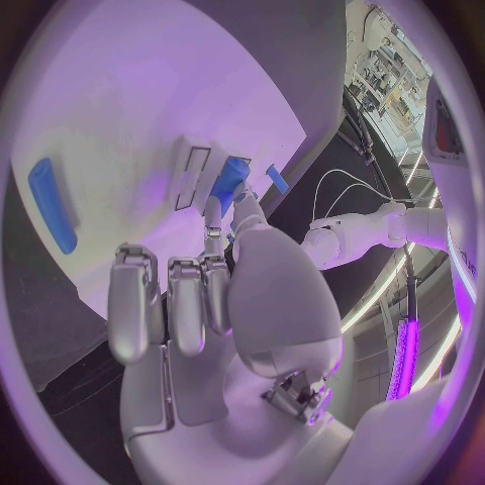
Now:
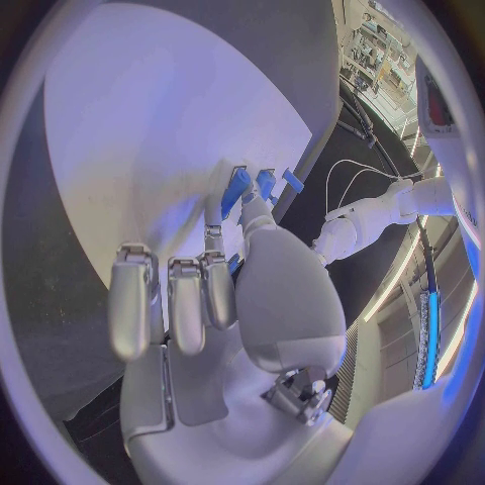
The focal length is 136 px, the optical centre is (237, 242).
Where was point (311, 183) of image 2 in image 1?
[300, 187]
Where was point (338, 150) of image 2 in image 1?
[334, 160]
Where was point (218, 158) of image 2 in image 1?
[177, 137]
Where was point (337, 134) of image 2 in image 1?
[335, 145]
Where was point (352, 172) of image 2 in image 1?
[344, 183]
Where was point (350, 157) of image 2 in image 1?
[344, 168]
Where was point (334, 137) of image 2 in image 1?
[331, 147]
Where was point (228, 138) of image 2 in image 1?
[191, 116]
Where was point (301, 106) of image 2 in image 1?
[295, 100]
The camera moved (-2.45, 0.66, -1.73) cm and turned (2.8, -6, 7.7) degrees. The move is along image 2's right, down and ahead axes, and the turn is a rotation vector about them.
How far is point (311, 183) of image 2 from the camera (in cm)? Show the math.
Same point in image 1: (300, 187)
Lens distortion: too large to triangulate
Estimated depth ≈ 64.0 cm
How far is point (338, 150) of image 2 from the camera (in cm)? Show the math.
Same point in image 1: (334, 160)
Lens distortion: too large to triangulate
Estimated depth ≈ 51.3 cm
